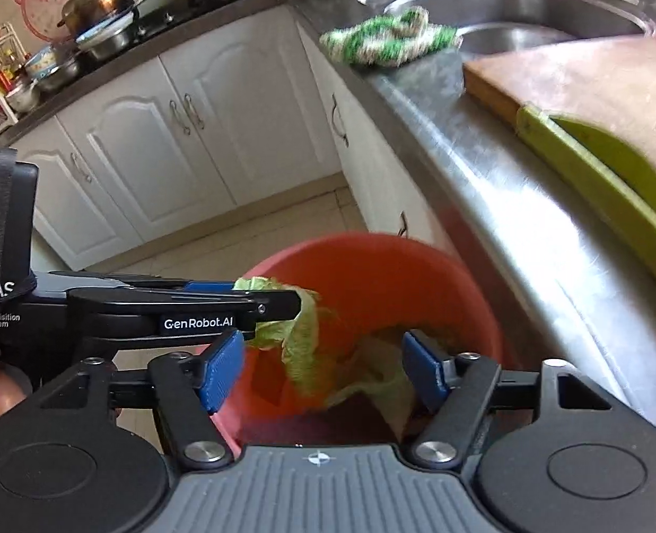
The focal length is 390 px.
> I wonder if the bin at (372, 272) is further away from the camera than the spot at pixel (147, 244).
no
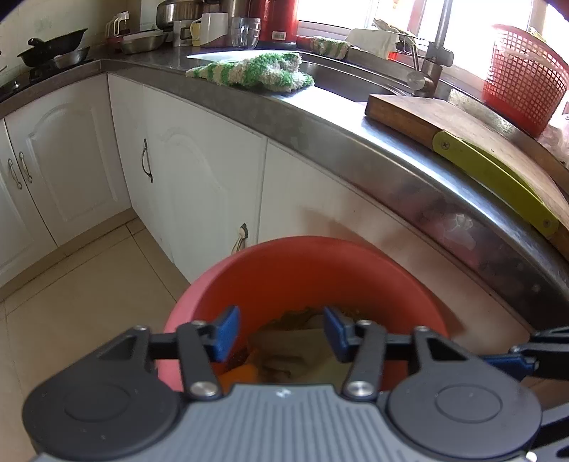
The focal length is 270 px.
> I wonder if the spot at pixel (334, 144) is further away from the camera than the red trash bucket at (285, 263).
no
